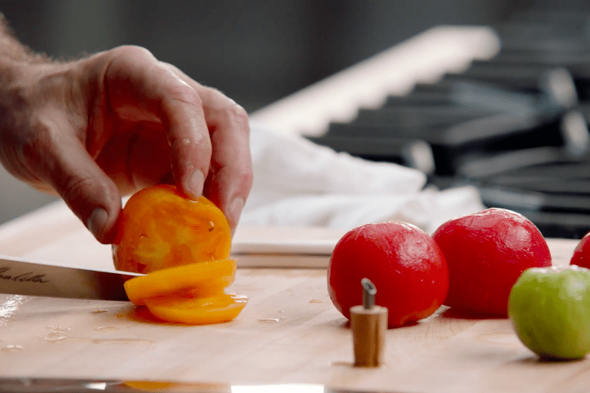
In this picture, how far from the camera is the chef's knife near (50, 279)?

The camera is 0.876 m from the chef's knife near (50, 279).

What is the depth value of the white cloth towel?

It's roughly 1.232 m from the lens.

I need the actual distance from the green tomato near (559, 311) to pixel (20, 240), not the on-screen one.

The distance is about 0.564 m.

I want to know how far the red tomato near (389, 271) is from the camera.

I'd say 0.788 m.

